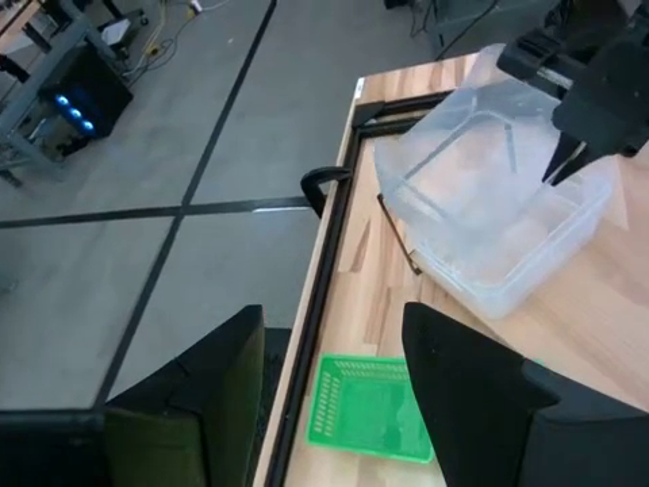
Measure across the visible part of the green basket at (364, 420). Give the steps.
Real size ≈ 11.5 cm
Opposite edges: (368, 453), (383, 358)
Apparent size = √((383 − 368)² + (453 − 358)²) = 96 px
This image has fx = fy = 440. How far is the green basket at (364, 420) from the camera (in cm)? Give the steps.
Distance = focal length × real size ÷ apparent size = 440 × 11.5 ÷ 96 = 52.7 cm
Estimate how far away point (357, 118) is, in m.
0.88
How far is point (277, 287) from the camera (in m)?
1.88
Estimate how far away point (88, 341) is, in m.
2.21
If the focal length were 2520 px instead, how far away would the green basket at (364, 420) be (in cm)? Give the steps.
Distance = focal length × real size ÷ apparent size = 2520 × 11.5 ÷ 96 = 301.9 cm
